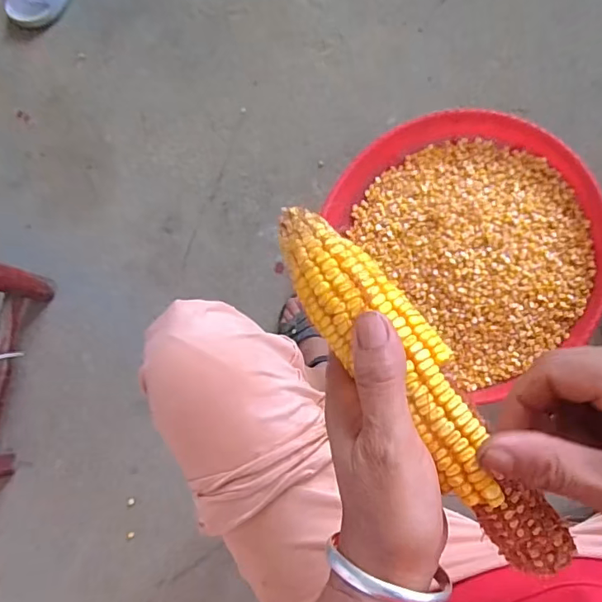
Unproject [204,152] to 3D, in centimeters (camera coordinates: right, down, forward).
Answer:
(-16.4, -26.2, 99.7)

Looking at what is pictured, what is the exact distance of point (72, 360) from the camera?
3.187 feet

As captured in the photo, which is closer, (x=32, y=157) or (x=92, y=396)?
(x=92, y=396)

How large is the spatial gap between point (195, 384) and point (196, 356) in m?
0.022

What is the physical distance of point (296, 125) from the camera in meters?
0.958

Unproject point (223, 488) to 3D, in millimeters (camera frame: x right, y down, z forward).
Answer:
(-56, 143, 369)

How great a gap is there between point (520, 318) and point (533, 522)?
0.600m

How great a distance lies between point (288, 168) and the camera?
3.108 feet

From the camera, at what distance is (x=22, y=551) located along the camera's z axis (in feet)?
3.112

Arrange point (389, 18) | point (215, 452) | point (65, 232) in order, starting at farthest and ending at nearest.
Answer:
point (65, 232) > point (389, 18) > point (215, 452)

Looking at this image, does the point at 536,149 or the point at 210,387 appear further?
the point at 536,149

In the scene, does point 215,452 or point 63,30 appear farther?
point 63,30

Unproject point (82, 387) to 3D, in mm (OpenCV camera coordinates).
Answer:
(-385, 168, 967)

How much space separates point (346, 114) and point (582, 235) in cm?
46.7

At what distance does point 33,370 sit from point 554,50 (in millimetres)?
1083

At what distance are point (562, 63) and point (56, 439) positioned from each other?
112.4 centimetres

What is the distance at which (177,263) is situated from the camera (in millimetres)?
985

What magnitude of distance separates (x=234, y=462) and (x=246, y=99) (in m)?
0.783

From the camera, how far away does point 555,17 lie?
85.0cm

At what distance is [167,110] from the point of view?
1047 millimetres

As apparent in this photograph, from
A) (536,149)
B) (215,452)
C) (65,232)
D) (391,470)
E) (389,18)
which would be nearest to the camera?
(391,470)

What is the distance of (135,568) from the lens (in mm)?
869

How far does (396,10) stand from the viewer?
0.934 metres
